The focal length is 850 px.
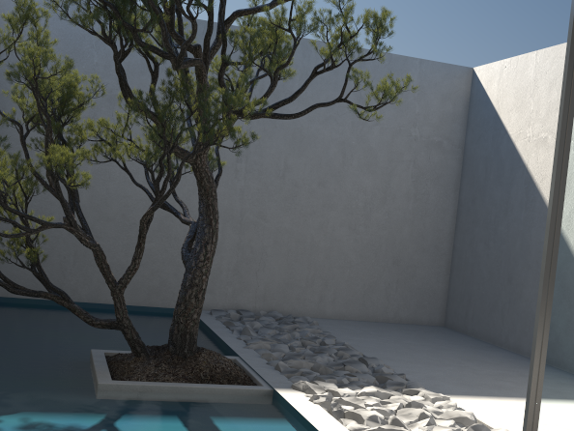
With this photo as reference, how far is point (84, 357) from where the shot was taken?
18.7 ft

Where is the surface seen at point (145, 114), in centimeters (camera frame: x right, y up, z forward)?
(-76, 54, 469)

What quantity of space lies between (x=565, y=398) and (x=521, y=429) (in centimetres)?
206

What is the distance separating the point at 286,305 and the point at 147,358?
3384 millimetres

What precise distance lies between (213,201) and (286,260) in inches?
126

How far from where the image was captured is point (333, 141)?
338 inches

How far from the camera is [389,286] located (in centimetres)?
880

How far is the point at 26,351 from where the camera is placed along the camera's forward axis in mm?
5716

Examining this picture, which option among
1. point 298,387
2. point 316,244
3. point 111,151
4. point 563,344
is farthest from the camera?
point 316,244

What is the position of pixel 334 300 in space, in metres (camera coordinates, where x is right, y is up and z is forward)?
(0.49, -0.86, 8.65)

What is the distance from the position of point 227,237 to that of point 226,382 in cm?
329

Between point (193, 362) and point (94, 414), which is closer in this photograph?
point (94, 414)

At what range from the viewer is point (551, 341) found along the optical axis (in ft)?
8.71

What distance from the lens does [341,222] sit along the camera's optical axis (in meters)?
8.64

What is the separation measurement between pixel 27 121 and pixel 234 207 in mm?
3410

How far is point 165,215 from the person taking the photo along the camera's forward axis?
8187mm

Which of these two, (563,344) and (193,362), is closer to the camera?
(563,344)

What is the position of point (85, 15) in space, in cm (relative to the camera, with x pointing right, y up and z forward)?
(-98, 97, 426)

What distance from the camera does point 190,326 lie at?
524 cm

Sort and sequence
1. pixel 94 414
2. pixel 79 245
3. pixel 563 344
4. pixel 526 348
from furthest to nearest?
1. pixel 79 245
2. pixel 526 348
3. pixel 94 414
4. pixel 563 344

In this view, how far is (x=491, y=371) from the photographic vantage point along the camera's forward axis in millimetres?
6410

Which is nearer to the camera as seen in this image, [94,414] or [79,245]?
[94,414]

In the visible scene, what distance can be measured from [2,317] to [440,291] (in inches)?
171
